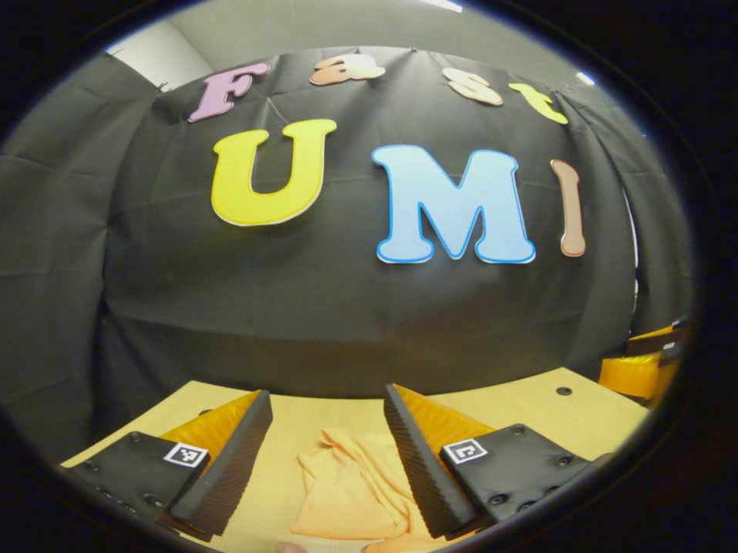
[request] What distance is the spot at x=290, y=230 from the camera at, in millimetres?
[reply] Approximately 479 millimetres.
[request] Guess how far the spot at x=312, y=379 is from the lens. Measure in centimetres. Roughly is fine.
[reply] Close to 47 centimetres.
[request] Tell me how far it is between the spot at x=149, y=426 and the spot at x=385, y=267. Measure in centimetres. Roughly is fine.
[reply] They're about 60 centimetres apart.
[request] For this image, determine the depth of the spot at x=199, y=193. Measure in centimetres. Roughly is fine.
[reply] About 47 centimetres from the camera.
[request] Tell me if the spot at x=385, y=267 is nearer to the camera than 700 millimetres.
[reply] Yes
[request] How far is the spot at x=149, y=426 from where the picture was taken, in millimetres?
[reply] 228 millimetres, roughly.
